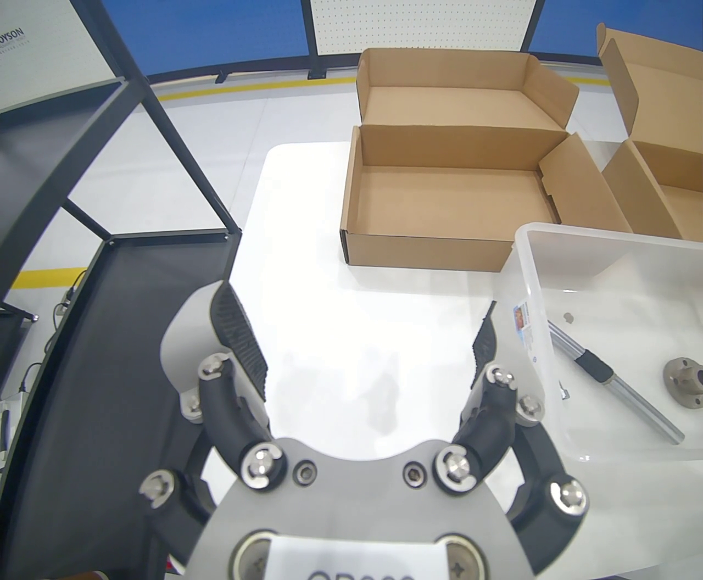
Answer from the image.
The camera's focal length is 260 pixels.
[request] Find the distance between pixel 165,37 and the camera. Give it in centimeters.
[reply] Looks like 153.4 cm.
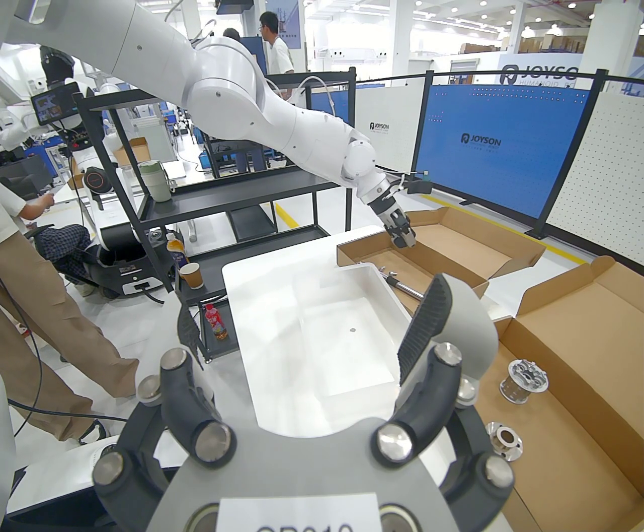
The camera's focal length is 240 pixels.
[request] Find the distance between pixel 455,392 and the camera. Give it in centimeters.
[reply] Looks like 6.7 cm.
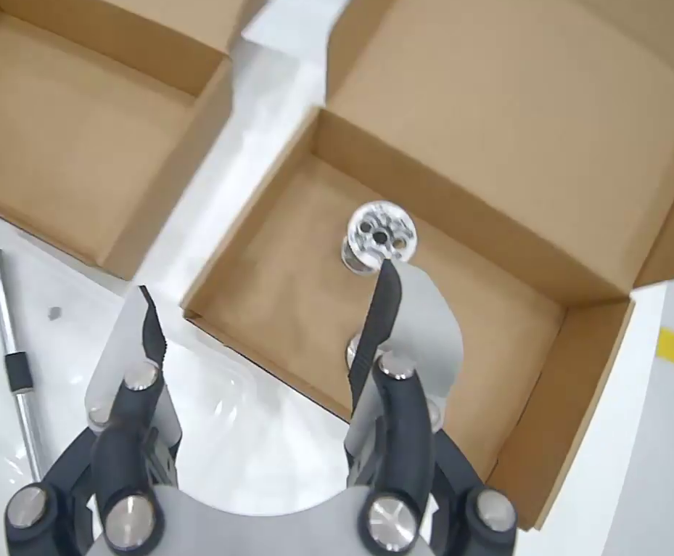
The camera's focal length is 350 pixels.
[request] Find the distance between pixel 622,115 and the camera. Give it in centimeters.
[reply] Looks like 32.7 cm.
